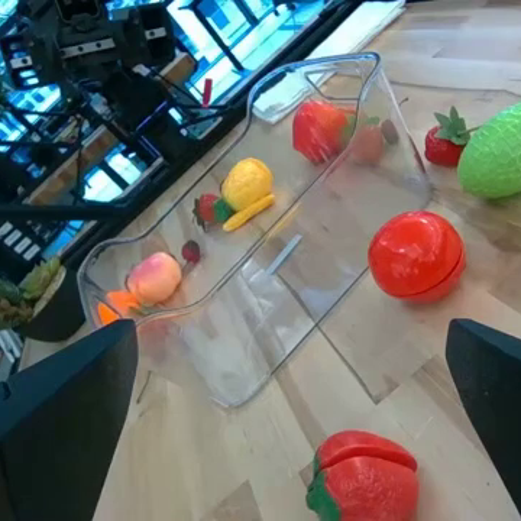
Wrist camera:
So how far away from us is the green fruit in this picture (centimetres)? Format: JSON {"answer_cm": 26.3}
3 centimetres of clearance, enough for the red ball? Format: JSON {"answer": false}
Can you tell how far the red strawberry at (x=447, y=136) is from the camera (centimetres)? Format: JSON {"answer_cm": 33.1}
